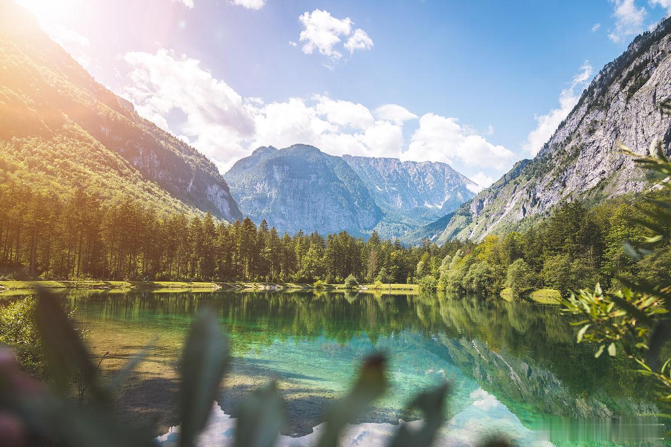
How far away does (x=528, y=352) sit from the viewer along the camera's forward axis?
21828mm

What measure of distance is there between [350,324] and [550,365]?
1592 cm

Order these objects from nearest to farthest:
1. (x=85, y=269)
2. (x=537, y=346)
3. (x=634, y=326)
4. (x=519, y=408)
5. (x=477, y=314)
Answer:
(x=634, y=326), (x=519, y=408), (x=537, y=346), (x=477, y=314), (x=85, y=269)

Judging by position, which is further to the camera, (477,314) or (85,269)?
(85,269)

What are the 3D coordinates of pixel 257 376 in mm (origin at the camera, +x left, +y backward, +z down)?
(3242, -14688, 6356)

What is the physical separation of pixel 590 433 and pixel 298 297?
162ft

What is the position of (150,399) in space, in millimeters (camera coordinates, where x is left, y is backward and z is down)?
(5831, -11117, 5550)

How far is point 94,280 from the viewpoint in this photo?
56.1 m

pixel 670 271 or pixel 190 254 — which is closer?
pixel 670 271

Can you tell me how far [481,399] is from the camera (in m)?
14.6

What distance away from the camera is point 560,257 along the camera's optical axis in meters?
59.7

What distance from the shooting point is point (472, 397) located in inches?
582

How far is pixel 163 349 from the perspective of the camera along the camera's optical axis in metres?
17.4

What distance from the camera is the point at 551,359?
20.3 metres

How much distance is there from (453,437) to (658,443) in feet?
19.5

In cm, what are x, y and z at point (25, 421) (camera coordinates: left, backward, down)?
(40, -45, 25)

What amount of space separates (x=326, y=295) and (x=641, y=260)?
6470 centimetres

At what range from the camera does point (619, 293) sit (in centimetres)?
193

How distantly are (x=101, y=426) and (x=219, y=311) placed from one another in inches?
8.2

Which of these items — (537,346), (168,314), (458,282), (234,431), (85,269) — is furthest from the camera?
(458,282)

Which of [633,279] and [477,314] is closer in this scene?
[633,279]

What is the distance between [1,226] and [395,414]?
212 ft

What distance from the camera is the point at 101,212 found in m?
63.7
